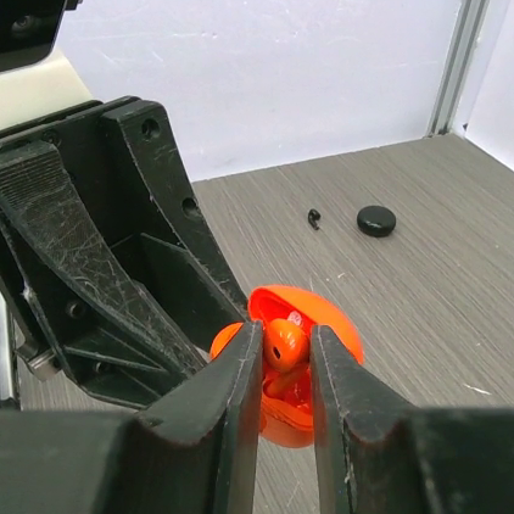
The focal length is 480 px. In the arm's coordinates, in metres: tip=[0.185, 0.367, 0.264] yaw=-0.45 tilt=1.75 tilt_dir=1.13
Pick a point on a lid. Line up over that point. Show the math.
Lid: at (330, 314)
Spot straight below the gripper: (286, 334)
Gap right in the image ≈ 0.015 m
Gap up in the image ≈ 0.012 m
Image right, in the arm's axes = (cos(yaw), sin(yaw)) = (cos(-0.45), sin(-0.45)) = (0.900, -0.435)
Image up, in the arm's axes = (-sin(yaw), cos(yaw)) = (0.435, 0.900)
Move = gap right × image right + gap up × image up = 0.015 × (0.900, -0.435) + 0.012 × (0.435, 0.900) = (0.019, 0.004) m
New position = tip + move = (0.185, 0.367) + (0.019, 0.004) = (0.204, 0.371) m
Length of the move = √(0.019² + 0.004²) = 0.019 m
Lined up before moving (within 0.02 m)? 0.019 < 0.02, so yes
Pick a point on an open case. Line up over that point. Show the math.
Open case: at (290, 420)
Spot straight below the gripper: (286, 334)
Gap right in the image ≈ 0.003 m
Gap up in the image ≈ -0.014 m
Image right, in the arm's axes = (cos(yaw), sin(yaw)) = (cos(-0.45), sin(-0.45)) = (0.900, -0.435)
Image up, in the arm's axes = (-sin(yaw), cos(yaw)) = (0.435, 0.900)
Move = gap right × image right + gap up × image up = 0.003 × (0.900, -0.435) + (-0.014) × (0.435, 0.900) = (-0.003, -0.014) m
New position = tip + move = (0.185, 0.367) + (-0.003, -0.014) = (0.182, 0.353) m
Length of the move = √((-0.003)² + (-0.014)²) = 0.014 m
Lined up before moving (within 0.02 m)? 0.014 < 0.02, so yes
